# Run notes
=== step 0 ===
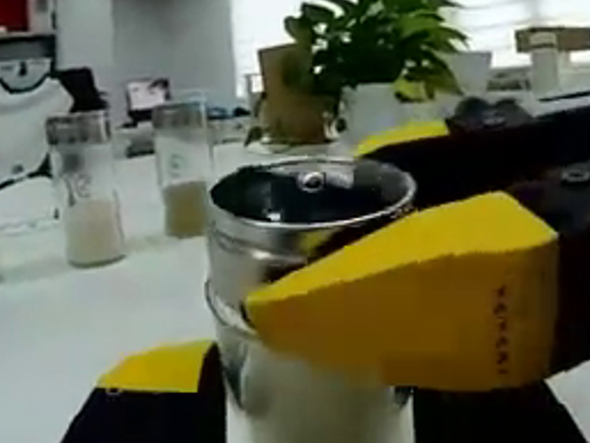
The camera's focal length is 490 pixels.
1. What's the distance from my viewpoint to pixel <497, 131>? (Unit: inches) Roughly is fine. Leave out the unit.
4
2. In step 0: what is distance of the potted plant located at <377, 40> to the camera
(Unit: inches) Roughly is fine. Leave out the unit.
35
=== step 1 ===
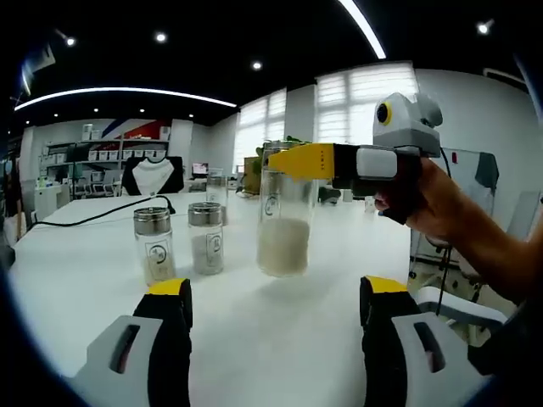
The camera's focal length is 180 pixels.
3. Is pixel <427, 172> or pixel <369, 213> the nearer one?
pixel <427, 172>
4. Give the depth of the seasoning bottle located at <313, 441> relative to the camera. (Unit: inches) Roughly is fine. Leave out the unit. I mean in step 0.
4
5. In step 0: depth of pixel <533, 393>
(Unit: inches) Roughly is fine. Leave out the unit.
3
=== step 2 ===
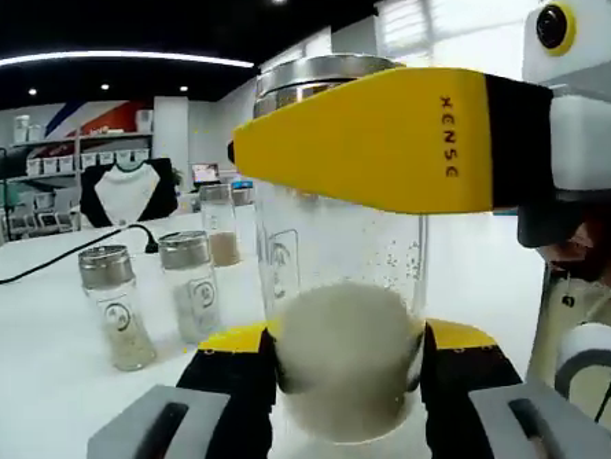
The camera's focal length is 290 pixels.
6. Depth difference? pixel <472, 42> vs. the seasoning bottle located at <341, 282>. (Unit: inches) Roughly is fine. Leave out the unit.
64
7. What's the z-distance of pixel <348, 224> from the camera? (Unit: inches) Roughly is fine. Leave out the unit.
3
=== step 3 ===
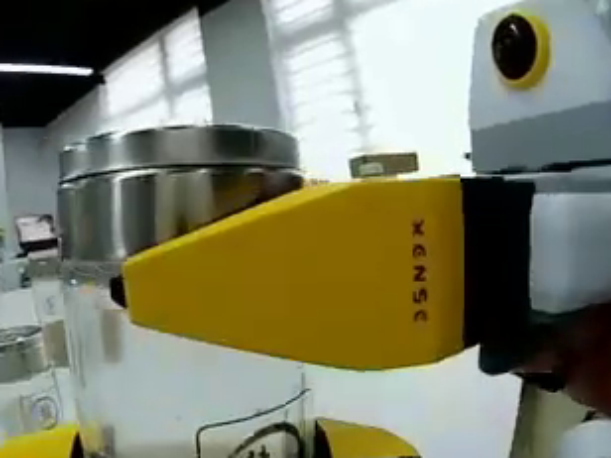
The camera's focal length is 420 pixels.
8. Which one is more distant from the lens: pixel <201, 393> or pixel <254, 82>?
pixel <254, 82>
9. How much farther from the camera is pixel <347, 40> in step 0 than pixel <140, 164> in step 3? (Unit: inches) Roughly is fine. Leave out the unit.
34
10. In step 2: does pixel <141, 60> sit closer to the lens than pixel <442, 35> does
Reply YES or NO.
NO
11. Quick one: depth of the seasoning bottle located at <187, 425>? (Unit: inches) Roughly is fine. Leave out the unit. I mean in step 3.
3
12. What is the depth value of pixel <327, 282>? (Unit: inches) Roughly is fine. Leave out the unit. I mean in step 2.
3
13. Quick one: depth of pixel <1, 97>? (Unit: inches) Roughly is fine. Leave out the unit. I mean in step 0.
42
